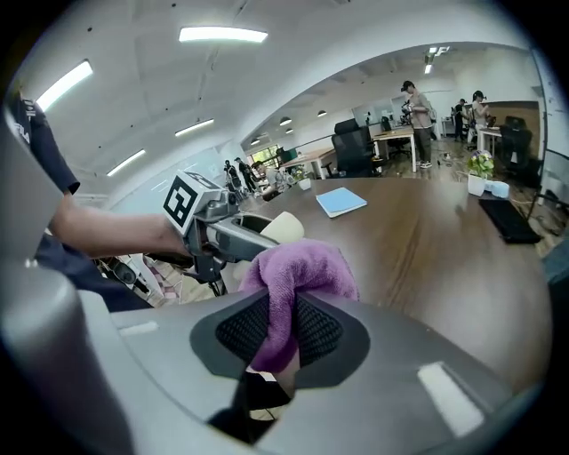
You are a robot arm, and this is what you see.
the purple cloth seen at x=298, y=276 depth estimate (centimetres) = 9.9
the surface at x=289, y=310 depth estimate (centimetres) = 9.4
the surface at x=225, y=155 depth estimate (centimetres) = 477.9
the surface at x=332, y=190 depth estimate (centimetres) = 67.0
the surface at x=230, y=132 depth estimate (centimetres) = 459.8
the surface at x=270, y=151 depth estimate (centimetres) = 519.0
